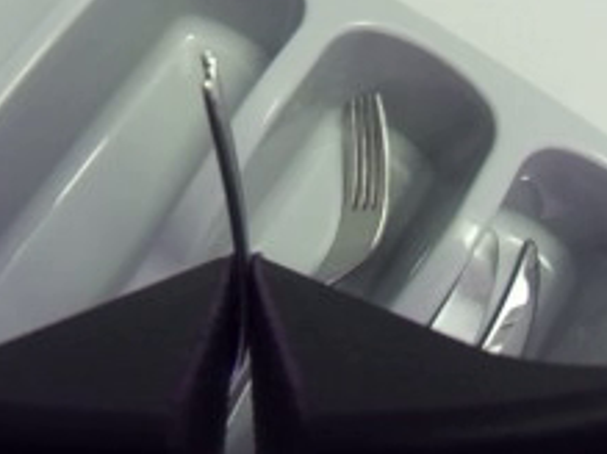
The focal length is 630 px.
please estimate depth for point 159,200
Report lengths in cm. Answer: 21.5 centimeters or so.
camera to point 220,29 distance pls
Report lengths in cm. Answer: 22.5 centimeters from the camera.
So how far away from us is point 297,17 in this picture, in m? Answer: 0.181 meters from the camera.
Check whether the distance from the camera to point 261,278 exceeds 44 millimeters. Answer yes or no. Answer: Yes
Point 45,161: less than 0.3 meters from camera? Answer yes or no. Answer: Yes
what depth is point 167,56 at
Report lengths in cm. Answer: The camera is 22.6 centimeters from point 167,56.
